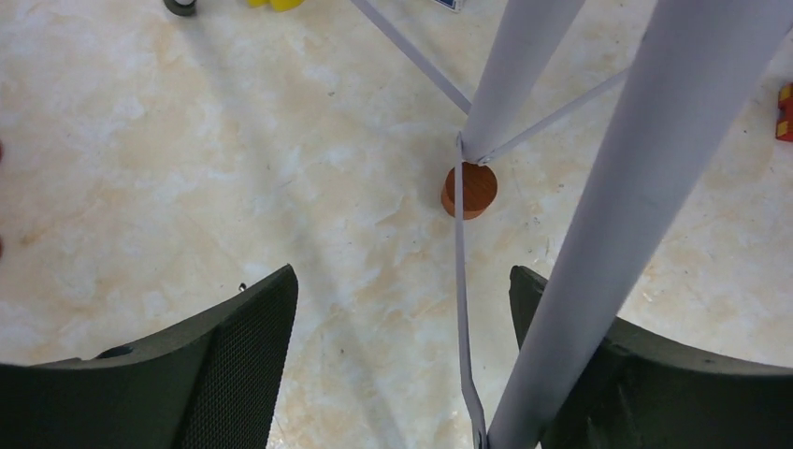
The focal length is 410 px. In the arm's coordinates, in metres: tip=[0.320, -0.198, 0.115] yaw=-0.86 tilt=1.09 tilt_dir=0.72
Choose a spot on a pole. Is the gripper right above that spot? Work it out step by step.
Pole: at (712, 37)
Spot straight below the gripper: (405, 291)
Gap right in the image: about 0.036 m
Gap up in the image: about 0.018 m
Image right, in the arm's axes = (cos(yaw), sin(yaw)) = (cos(-0.86), sin(-0.86)) = (0.652, -0.758)
Image up, in the arm's axes = (-sin(yaw), cos(yaw)) = (0.758, 0.652)
Move = gap right * image right + gap up * image up = 0.036 * (0.652, -0.758) + 0.018 * (0.758, 0.652) = (0.037, -0.016) m
Target = tip + move = (0.320, -0.198) + (0.037, -0.016) = (0.357, -0.214) m
Length of the move = sqrt(0.037^2 + (-0.016)^2) = 0.040 m
Lined up (within 0.02 m)? 0.040 >= 0.02, so no
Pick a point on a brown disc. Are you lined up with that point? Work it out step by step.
Brown disc: at (480, 184)
Spot straight below the gripper: (405, 291)
Gap right in the image: about 0.042 m
Gap up in the image: about 0.058 m
Image right, in the arm's axes = (cos(yaw), sin(yaw)) = (cos(-0.86), sin(-0.86)) = (0.652, -0.758)
Image up, in the arm's axes = (-sin(yaw), cos(yaw)) = (0.758, 0.652)
Move = gap right * image right + gap up * image up = 0.042 * (0.652, -0.758) + 0.058 * (0.758, 0.652) = (0.071, 0.006) m
Target = tip + move = (0.320, -0.198) + (0.071, 0.006) = (0.391, -0.192) m
Length of the move = sqrt(0.071^2 + 0.006^2) = 0.071 m
Lined up (within 0.02 m)? 0.071 >= 0.02, so no
